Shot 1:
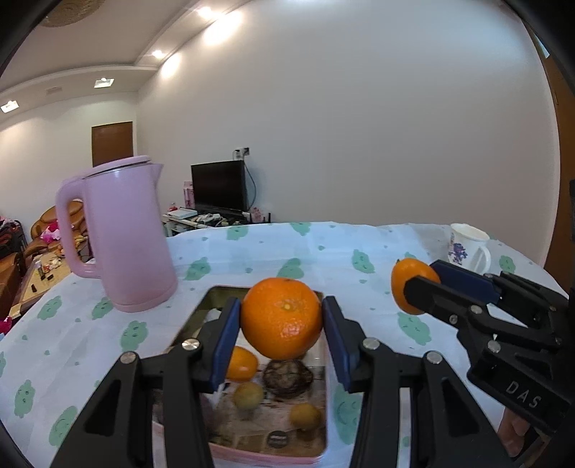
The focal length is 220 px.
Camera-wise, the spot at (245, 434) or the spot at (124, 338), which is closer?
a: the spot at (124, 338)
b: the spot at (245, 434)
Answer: b
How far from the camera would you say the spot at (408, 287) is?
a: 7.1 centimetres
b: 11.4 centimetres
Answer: b
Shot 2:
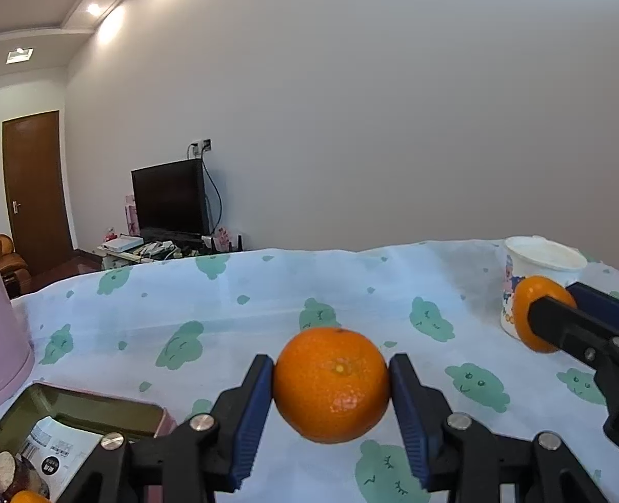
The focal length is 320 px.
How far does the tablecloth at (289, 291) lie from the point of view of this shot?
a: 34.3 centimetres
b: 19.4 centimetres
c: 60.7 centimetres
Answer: a
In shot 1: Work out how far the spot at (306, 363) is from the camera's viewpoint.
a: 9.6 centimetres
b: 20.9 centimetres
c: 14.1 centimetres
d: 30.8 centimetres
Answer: b
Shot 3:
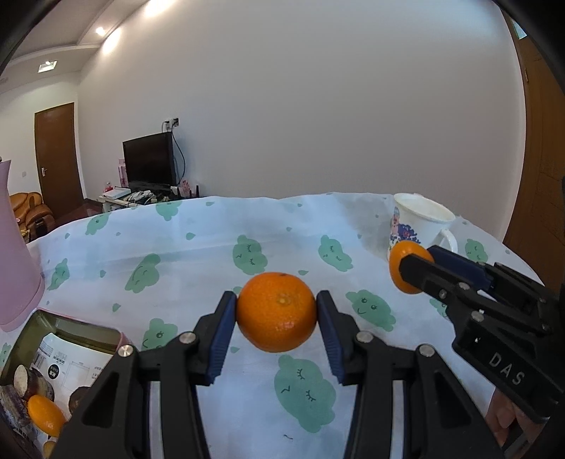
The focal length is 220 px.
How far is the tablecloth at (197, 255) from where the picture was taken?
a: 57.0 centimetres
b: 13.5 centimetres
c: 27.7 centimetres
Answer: c
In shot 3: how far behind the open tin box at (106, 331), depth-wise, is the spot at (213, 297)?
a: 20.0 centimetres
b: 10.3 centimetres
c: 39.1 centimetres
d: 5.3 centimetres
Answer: b
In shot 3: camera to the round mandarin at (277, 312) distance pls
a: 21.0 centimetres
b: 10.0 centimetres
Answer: b
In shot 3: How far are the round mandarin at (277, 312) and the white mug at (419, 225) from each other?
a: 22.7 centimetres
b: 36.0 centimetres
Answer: a
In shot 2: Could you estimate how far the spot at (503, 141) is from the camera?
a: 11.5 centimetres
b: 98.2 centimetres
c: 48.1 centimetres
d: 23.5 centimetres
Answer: b
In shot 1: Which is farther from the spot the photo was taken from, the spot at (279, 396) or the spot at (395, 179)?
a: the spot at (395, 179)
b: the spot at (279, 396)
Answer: a
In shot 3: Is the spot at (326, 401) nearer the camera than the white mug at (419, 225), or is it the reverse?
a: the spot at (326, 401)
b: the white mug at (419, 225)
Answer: a
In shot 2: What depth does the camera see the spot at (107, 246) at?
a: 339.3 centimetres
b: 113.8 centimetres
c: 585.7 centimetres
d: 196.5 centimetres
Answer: d
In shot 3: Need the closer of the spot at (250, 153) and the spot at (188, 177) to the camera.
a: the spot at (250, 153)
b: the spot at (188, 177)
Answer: a
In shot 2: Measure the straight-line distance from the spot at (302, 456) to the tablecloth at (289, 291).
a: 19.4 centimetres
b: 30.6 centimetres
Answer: a
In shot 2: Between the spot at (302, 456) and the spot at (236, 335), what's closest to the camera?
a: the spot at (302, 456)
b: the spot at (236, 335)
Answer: a
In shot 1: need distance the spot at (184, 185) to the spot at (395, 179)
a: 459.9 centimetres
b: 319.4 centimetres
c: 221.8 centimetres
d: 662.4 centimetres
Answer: c
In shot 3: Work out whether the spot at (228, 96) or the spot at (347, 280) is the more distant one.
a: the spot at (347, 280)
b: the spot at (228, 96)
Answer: b
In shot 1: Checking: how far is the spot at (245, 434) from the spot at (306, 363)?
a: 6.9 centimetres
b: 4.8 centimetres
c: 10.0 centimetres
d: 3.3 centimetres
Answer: c
